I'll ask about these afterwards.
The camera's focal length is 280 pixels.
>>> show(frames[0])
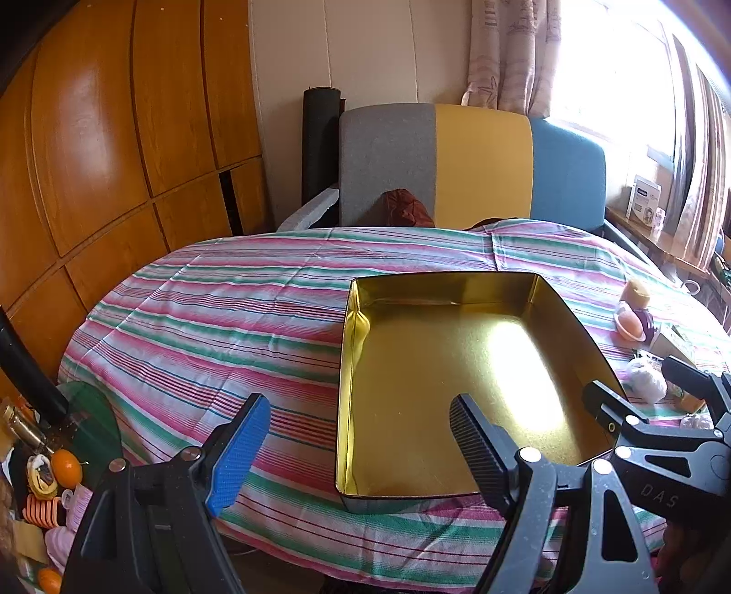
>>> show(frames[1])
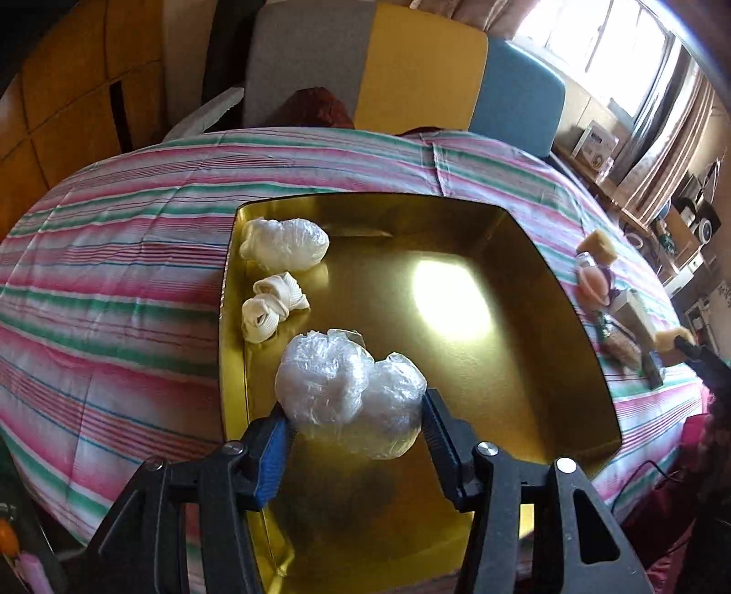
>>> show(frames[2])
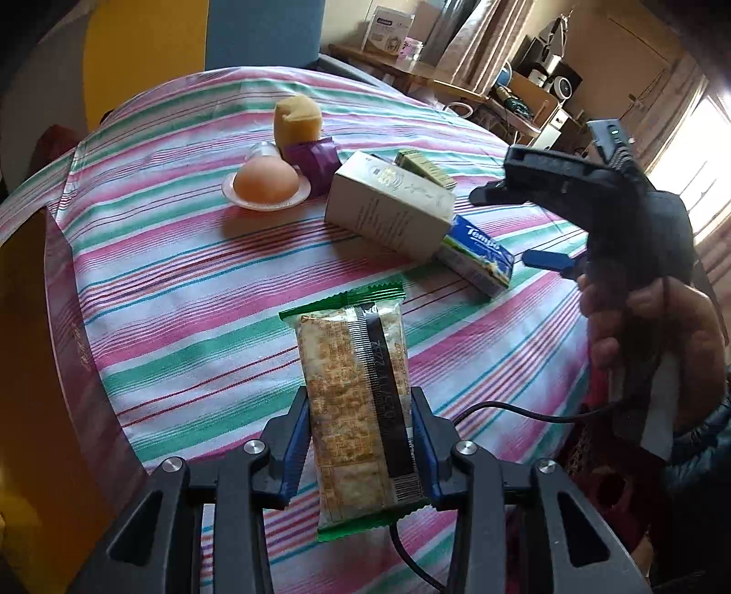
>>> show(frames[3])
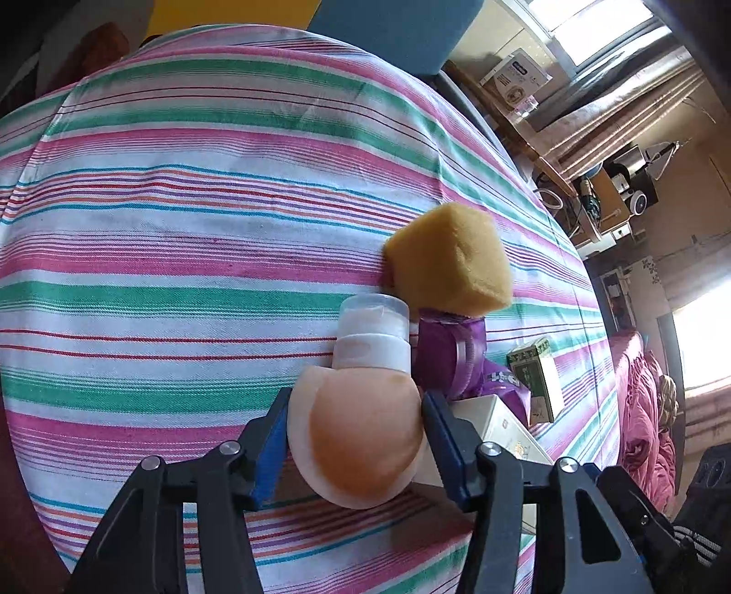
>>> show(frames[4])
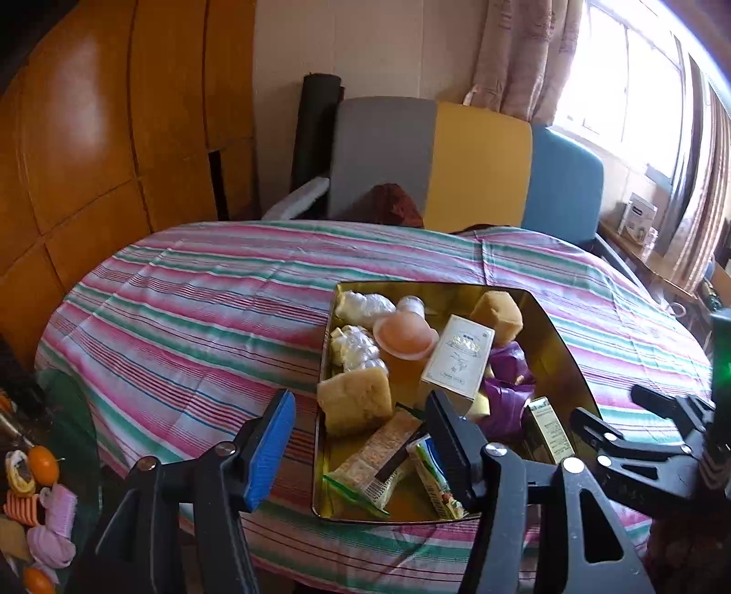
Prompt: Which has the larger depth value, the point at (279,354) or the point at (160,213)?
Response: the point at (160,213)

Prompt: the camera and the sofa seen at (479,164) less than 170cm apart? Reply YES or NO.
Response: YES

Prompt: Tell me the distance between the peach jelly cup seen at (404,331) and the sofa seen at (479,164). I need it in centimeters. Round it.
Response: 88cm

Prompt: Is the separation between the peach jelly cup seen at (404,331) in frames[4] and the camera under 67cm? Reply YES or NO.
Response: YES

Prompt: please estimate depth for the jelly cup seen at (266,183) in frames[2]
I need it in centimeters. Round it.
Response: 19cm

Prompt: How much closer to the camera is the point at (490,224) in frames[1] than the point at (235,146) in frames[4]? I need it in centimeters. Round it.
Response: 75cm

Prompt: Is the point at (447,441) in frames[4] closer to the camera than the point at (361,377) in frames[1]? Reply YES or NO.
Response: YES

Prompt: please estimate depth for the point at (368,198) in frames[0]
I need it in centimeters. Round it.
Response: 103cm

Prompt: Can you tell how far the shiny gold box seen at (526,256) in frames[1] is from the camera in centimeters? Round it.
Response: 25cm

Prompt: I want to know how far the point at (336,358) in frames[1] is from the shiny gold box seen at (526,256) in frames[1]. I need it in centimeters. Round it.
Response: 24cm

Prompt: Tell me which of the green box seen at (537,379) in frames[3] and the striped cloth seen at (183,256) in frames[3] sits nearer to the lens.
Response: the striped cloth

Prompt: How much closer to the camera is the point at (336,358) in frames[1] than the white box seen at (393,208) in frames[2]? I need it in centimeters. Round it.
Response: 8cm

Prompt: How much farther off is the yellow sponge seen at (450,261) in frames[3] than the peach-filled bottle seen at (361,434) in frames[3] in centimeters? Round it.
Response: 3cm

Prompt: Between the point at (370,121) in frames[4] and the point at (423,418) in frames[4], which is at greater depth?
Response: the point at (370,121) in frames[4]

